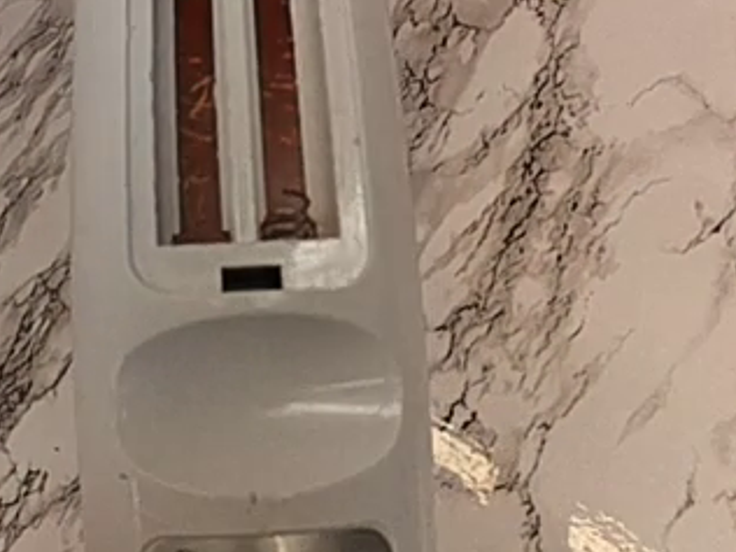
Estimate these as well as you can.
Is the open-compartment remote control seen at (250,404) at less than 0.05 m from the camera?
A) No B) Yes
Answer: A) No
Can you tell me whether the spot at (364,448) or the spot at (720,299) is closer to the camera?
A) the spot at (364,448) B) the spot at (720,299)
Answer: A) the spot at (364,448)
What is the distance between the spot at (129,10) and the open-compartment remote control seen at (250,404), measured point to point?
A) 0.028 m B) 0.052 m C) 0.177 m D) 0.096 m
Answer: B) 0.052 m
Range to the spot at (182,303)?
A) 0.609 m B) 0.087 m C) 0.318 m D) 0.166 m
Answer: B) 0.087 m
